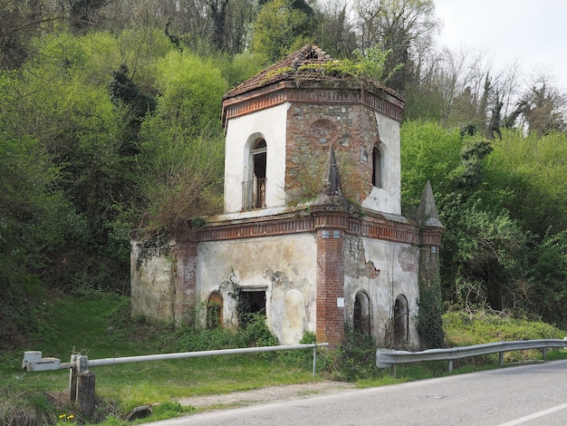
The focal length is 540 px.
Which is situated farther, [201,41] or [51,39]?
[201,41]

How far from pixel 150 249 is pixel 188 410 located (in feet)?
35.0

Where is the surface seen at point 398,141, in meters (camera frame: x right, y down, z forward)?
(3.52, -2.19, 16.56)

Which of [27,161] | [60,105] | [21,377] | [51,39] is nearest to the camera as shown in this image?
[21,377]

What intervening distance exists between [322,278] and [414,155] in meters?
17.1

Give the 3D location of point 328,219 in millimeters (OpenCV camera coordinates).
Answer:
(1104, 167, 13273)

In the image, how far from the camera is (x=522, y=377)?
12.5 meters

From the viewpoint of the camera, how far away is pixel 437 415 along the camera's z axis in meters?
7.79

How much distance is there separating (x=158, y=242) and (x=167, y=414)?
10.6 meters

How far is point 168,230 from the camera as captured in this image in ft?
57.2

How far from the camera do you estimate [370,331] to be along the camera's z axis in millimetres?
14430

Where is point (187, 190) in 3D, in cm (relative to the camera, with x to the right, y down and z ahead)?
(-299, -69, 1686)

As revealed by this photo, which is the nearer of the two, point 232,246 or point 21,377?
point 21,377

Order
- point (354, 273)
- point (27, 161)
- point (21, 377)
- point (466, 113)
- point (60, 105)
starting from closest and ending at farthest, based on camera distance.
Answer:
point (21, 377), point (354, 273), point (27, 161), point (60, 105), point (466, 113)

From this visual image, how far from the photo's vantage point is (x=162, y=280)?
17.7m

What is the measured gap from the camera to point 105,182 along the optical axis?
91.0ft

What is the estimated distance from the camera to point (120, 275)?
26.5 metres

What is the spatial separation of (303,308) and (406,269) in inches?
153

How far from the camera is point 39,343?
15500 millimetres

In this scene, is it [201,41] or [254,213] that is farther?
[201,41]

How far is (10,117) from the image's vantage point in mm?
16094

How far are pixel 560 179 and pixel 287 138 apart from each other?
19.4m

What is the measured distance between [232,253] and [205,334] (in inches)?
96.3
